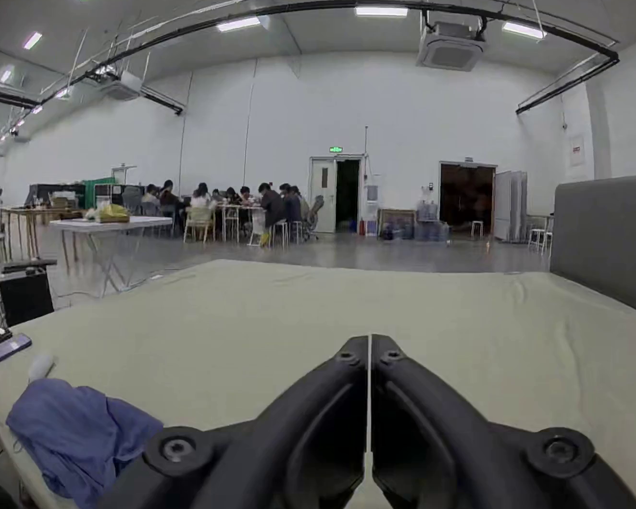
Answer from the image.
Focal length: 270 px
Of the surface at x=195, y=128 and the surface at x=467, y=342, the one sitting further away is the surface at x=195, y=128.
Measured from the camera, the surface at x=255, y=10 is 3.0m away.
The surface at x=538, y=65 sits 4.8m from the camera.
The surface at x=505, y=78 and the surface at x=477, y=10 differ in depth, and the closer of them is the surface at x=477, y=10.
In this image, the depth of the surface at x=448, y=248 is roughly 5.2m.
